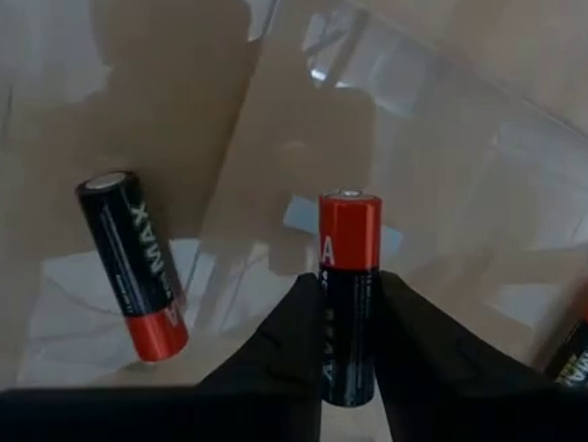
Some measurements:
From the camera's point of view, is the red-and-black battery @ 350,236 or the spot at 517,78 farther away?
the spot at 517,78
